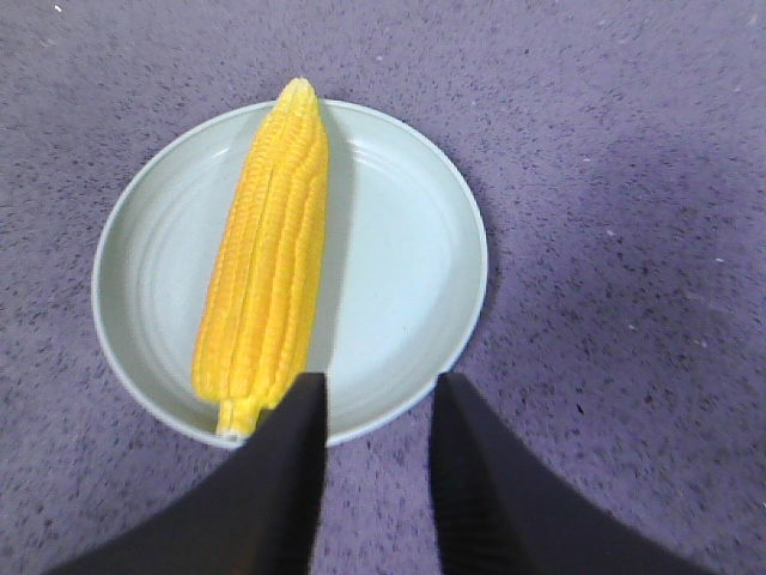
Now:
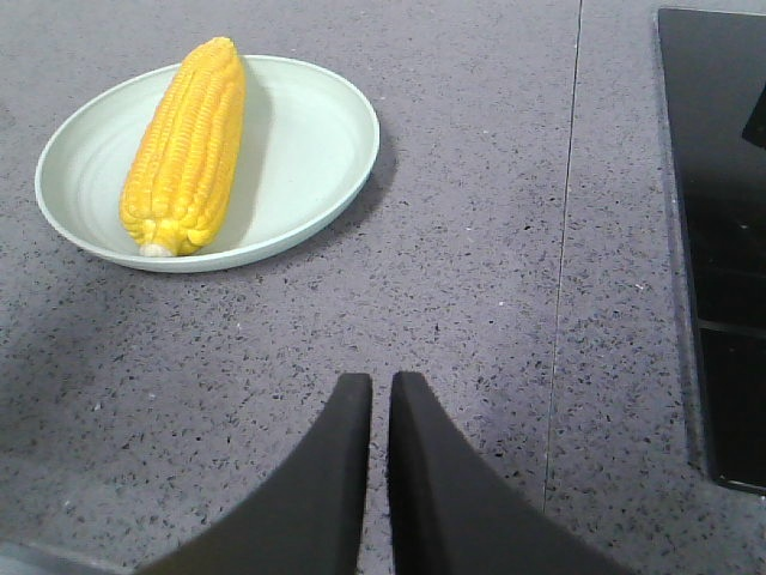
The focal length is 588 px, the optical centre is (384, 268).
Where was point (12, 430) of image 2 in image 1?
out of view
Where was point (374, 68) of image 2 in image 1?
[476, 103]
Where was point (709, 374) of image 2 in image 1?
out of view
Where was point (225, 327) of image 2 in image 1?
hidden
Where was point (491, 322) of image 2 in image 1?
hidden
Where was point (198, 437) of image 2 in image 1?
out of view
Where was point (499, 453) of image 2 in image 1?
out of view
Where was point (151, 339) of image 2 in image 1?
hidden
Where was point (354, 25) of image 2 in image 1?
[455, 18]
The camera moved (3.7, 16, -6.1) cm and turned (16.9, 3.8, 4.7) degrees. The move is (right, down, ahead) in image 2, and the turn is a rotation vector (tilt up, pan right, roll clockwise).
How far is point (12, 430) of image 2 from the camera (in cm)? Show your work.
In image 1: out of view, so can't triangulate
Depth by eye ≈ 25.6 cm
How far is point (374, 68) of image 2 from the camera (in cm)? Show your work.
In image 1: (476, 103)
Lens distortion: small
Corrected for the turn = (476, 103) rotated by (-16.9, -3.8, -4.7) degrees = (427, 276)
Disparity in y = 276 − 68 = 208 px
Pixels from centre = 276 − 268 = 8 px
Depth = (focal length × move down − pixels from centre × move ahead) / disparity = (588 × 16 − 8 × (-6.1)) / 208 = (9408 − (-48.8)) / 208 = 9456.8 / 208 = 45.5 cm
